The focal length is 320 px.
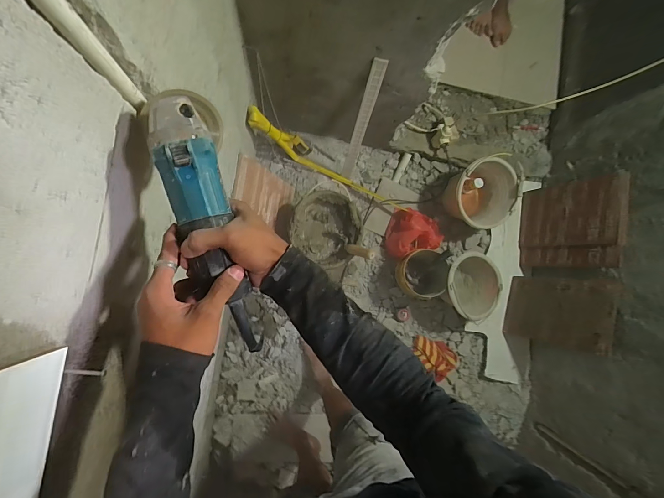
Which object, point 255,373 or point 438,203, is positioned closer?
point 255,373

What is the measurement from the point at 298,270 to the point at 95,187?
0.233m

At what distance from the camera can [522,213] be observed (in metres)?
1.358

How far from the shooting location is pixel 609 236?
3.403ft

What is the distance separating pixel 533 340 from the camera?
1248mm

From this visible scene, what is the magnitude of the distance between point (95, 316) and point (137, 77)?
297mm

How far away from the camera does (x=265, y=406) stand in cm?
123.9

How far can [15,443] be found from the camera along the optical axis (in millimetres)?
255

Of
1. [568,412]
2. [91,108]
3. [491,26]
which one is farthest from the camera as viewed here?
[491,26]

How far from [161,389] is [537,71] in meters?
1.625

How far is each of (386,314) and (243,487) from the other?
2.809 feet

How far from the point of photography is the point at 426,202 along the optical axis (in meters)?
1.437

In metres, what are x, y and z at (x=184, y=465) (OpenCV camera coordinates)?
(-0.139, 0.203, 0.303)

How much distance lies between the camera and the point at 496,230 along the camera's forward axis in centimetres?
136.4

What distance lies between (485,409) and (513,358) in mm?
248

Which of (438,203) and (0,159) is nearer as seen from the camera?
(0,159)

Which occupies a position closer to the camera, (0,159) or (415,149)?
(0,159)

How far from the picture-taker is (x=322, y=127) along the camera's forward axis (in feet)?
4.152

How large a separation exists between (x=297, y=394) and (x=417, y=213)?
860 millimetres

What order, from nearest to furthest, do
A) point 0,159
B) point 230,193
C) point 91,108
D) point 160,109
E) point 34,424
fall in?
point 0,159 < point 34,424 < point 91,108 < point 160,109 < point 230,193

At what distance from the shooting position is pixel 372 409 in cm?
38.2

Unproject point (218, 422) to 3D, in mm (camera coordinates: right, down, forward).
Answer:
(-436, 663, 1235)

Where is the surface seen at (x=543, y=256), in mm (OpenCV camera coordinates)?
(818, 29, 1249)
